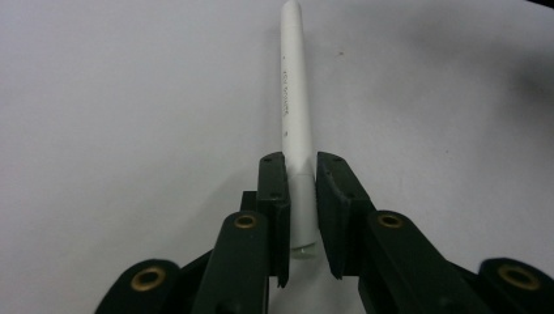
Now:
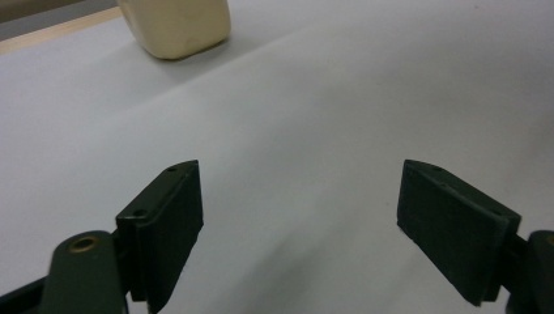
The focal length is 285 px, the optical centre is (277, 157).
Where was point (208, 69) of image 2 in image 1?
out of view
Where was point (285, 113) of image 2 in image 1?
out of view
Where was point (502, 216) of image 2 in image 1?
on the gripper
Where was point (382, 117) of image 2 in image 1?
out of view
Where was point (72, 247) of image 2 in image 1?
on the gripper
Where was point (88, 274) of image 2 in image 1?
on the gripper
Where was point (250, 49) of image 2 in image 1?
out of view
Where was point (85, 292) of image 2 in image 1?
on the gripper
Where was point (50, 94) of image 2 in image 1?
out of view
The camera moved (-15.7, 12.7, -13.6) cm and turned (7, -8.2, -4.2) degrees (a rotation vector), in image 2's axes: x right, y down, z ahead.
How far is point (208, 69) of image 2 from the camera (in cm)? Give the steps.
Match in image 1: out of view, so can't triangulate
Estimated depth ≈ 25.4 cm
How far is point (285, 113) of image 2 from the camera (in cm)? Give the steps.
Match in image 1: out of view, so can't triangulate
Estimated depth ≈ 21.4 cm
